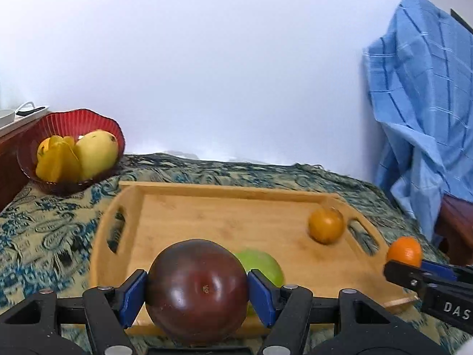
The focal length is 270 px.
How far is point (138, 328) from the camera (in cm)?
20.8
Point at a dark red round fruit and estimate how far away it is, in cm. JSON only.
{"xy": [197, 288], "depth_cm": 12.6}
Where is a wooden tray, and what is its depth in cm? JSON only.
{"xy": [161, 213], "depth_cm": 38.0}
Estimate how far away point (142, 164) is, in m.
0.570
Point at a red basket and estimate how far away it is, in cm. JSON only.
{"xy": [78, 122], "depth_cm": 53.3}
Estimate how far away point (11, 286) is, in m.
0.248
